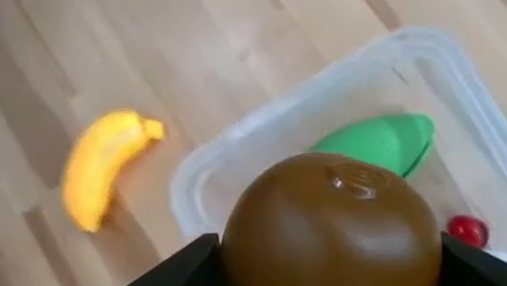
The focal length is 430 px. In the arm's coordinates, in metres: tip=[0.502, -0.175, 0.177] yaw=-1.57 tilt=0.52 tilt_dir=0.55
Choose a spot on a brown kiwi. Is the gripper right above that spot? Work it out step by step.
Brown kiwi: pixel (329, 282)
Spot straight below the gripper: (330, 251)
Gap right in the image ≈ 0.005 m
Gap up in the image ≈ -0.004 m
Image right, in the arm's axes = (cos(yaw), sin(yaw)) = (cos(-1.57), sin(-1.57)) = (0.001, -1.000)
Image up, in the arm's axes = (-sin(yaw), cos(yaw)) = (1.000, 0.001)
Move = gap right * image right + gap up * image up = 0.005 * (0.001, -1.000) + (-0.004) * (1.000, 0.001) = (-0.004, -0.005) m
Target = tip + move = (0.502, -0.175) + (-0.004, -0.005) = (0.498, -0.180) m
Distance to move = sqrt((-0.004)^2 + (-0.005)^2) = 0.006 m
Lined up (within 0.02 m)? 0.006 < 0.02, so yes
